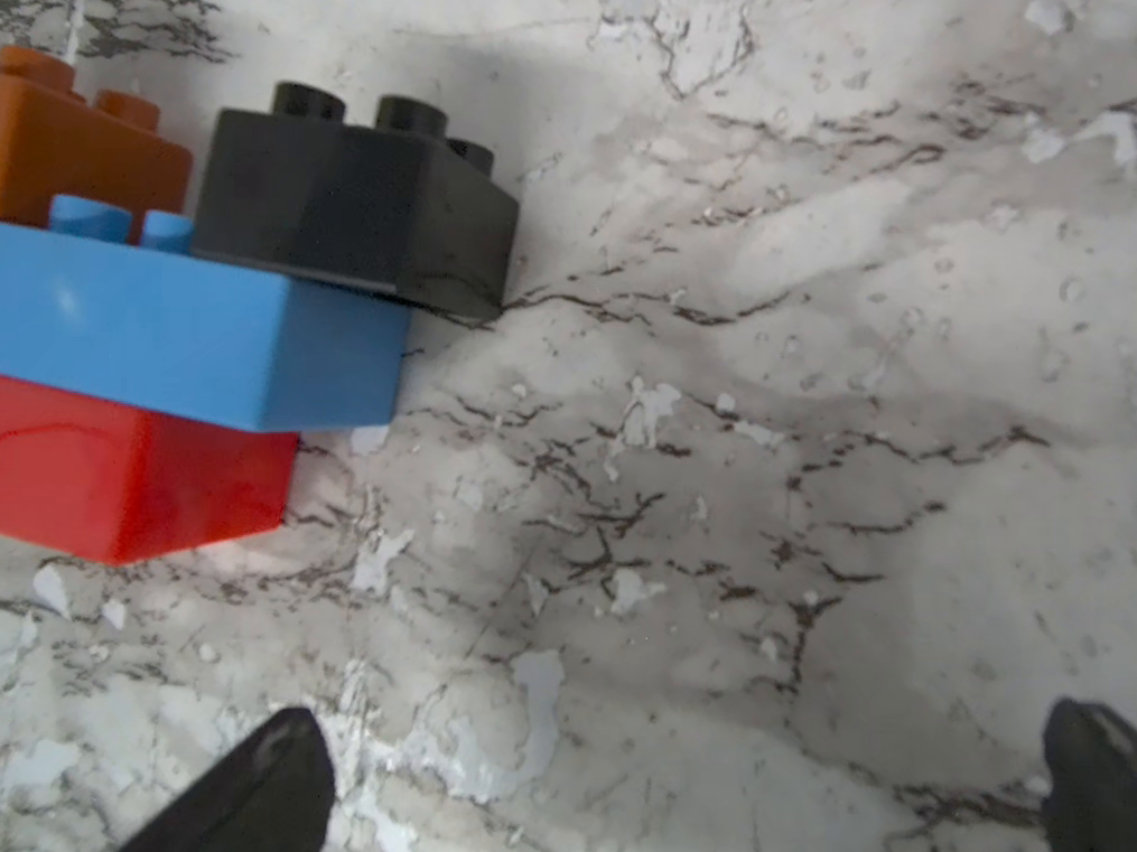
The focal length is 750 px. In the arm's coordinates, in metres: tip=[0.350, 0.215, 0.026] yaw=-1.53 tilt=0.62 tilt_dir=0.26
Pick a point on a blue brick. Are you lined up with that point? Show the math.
Blue brick: at (160, 329)
Going straight down, the gripper lands at: (693, 707)
Gap right in the image ≈ -0.065 m
Gap up in the image ≈ 0.050 m
Image right, in the arm's axes = (cos(yaw), sin(yaw)) = (cos(-1.53), sin(-1.53)) = (0.041, -0.999)
Image up, in the arm's axes = (-sin(yaw), cos(yaw)) = (0.999, 0.041)
Move = gap right * image right + gap up * image up = -0.065 * (0.041, -0.999) + 0.050 * (0.999, 0.041) = (0.047, 0.067) m
Target = tip + move = (0.350, 0.215) + (0.047, 0.067) = (0.397, 0.282) m
Distance to move = sqrt(0.047^2 + 0.067^2) = 0.082 m
Lined up (within 0.02 m)? 0.082 >= 0.02, so no
